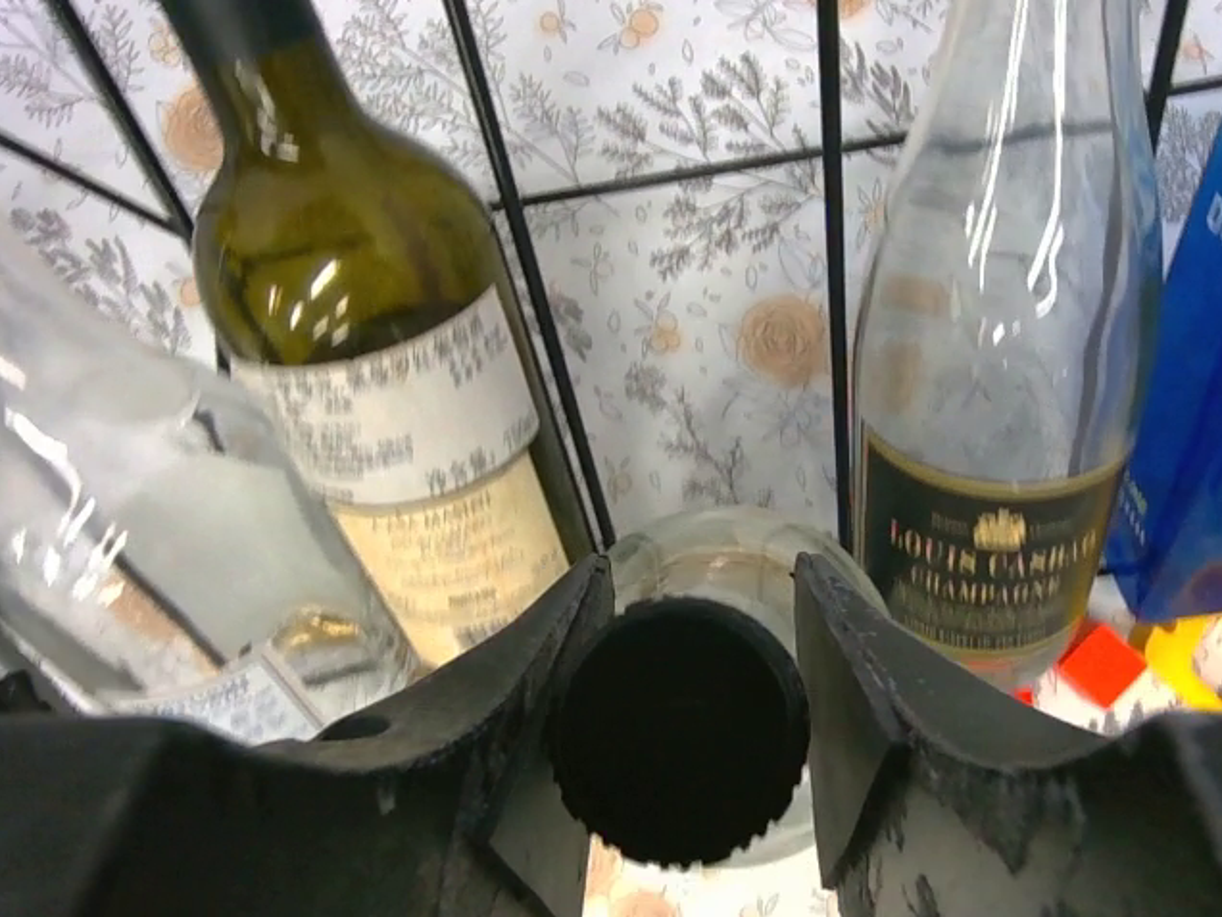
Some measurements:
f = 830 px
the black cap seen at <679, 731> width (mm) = 29
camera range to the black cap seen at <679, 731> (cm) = 9.3
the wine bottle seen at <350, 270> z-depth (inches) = 7.3
